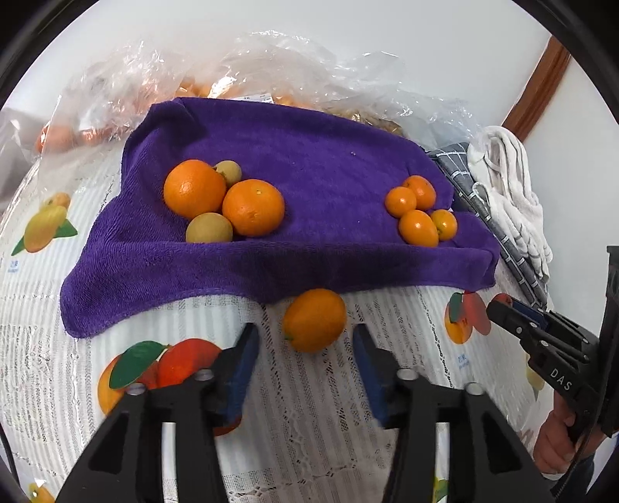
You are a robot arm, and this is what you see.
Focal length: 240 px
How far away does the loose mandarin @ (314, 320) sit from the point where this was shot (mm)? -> ~114 millimetres.
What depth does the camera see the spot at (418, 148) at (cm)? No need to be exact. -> ~29 centimetres.
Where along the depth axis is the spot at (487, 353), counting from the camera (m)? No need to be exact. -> ~0.17 metres.
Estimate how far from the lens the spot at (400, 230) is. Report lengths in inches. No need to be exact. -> ~8 inches.
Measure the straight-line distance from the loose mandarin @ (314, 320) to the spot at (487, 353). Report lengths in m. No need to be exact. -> ~0.19 metres.
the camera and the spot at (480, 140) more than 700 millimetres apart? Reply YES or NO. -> NO.
